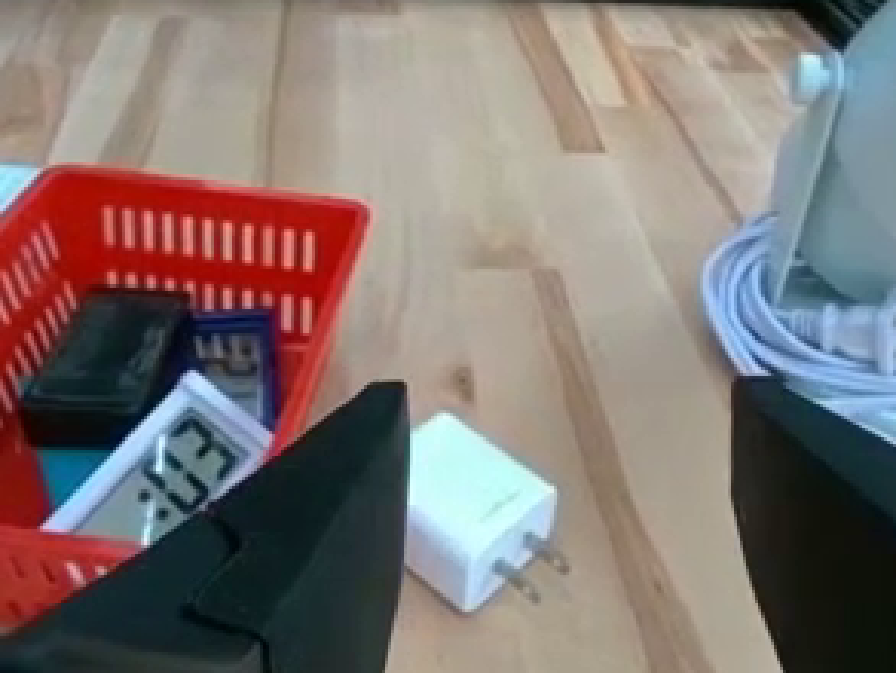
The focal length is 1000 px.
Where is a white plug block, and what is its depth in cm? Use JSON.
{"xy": [478, 497], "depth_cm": 28.1}
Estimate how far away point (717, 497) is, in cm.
32.4
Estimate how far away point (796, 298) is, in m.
0.37
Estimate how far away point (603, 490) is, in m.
0.32
